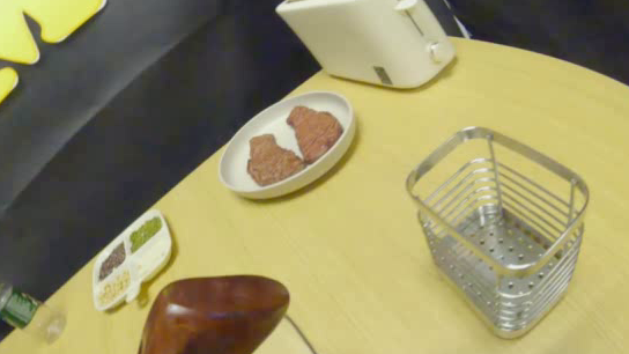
<question>So how far is the wooden spoon at pixel [201, 351] from the point at [327, 301]? Measure in m. Just the number.</question>
<answer>0.255</answer>
<question>So how far is the point at [103, 326] from the point at [438, 318]? Measure in m. Just the number.</question>
<answer>0.440</answer>
<question>So how far is the point at [433, 259] from the point at [154, 116]? Measure in m. Just the number.</question>
<answer>0.590</answer>
